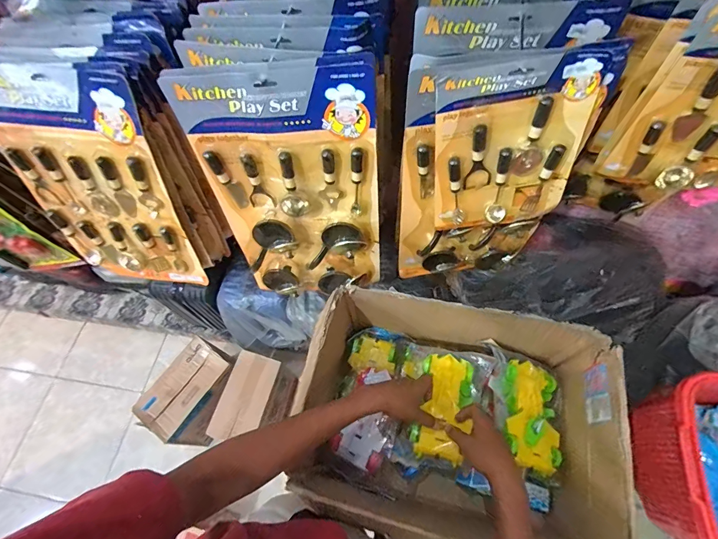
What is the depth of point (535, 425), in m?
0.578
